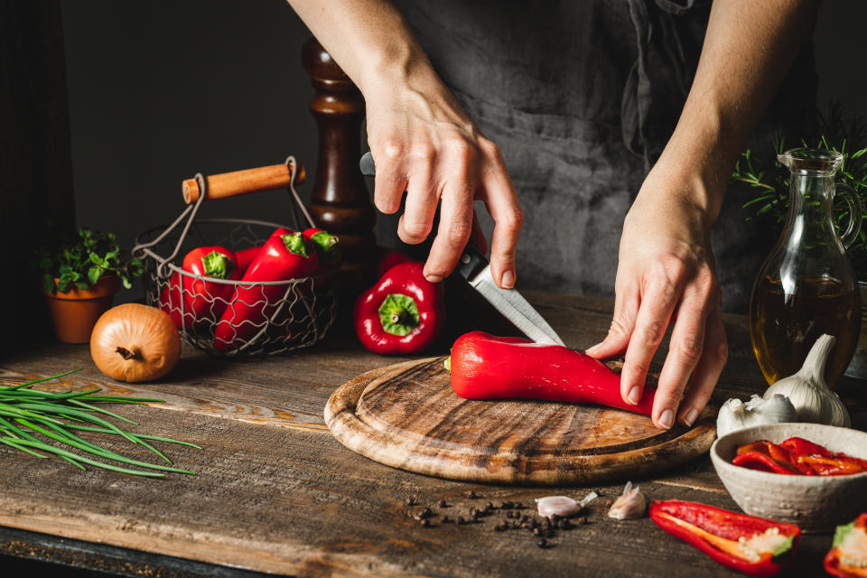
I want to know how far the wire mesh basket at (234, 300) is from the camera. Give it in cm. 112.9 centimetres
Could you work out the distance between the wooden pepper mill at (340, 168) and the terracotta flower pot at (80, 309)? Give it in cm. 28.1 centimetres
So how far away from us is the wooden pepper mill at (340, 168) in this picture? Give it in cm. 123.6 centimetres
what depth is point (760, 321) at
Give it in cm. 103.1 centimetres
